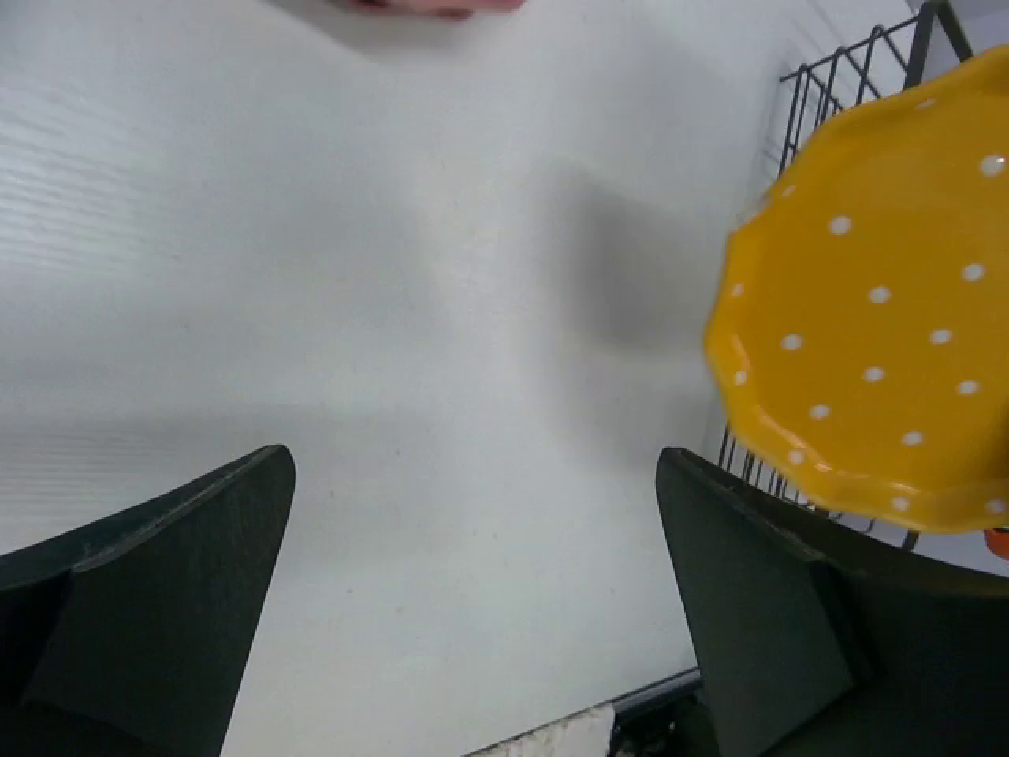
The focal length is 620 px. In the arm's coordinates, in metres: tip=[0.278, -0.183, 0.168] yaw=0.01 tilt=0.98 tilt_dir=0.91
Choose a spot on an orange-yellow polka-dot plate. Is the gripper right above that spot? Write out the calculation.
Orange-yellow polka-dot plate: pixel (860, 324)
Spot straight below the gripper: (242, 383)
Error right in the picture ≈ 0.187 m
Error up in the picture ≈ 0.025 m
Picture right, in the arm's axes = (cos(yaw), sin(yaw)) = (cos(0.01), sin(0.01)) = (1.000, 0.010)
Picture up, in the arm's axes = (-sin(yaw), cos(yaw)) = (-0.010, 1.000)
Move = error right × picture right + error up × picture up = 0.187 × (1.000, 0.010) + 0.025 × (-0.010, 1.000) = (0.187, 0.027) m
Goal = tip + move = (0.278, -0.183) + (0.187, 0.027) = (0.465, -0.156) m
Distance to move = √(0.187² + 0.027²) = 0.189 m
Lined up (within 0.02 m)? 0.189 ≥ 0.02, so no
